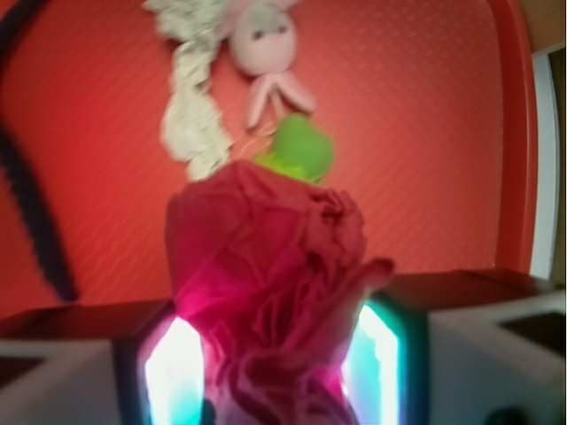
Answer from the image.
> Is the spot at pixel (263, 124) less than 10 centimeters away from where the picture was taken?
no
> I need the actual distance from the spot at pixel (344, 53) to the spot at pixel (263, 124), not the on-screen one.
Around 7.1 centimeters.
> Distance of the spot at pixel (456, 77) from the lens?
Depth: 19.2 centimeters.
